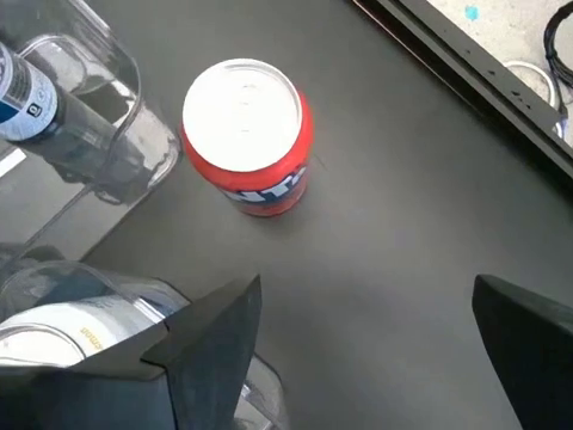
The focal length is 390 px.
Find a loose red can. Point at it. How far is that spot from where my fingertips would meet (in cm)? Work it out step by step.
Where the fingertips would meet: pixel (369, 284), depth ≈ 10.9 cm
Loose red can: pixel (247, 135), depth ≈ 17.9 cm
Ahead = object depth - fingertip depth = 17.9 - 10.9 = 7.0 cm
Right of the fingertips ≈ -5.0 cm
Down from the fingertips ≈ -5.7 cm
Straight-line distance = √(ahead² + right² + down²) = √(7.0² + (-5.0)² + (-5.7)²) = 10.3 cm
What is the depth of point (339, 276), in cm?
29.7
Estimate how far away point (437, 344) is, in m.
0.297
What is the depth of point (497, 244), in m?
0.312
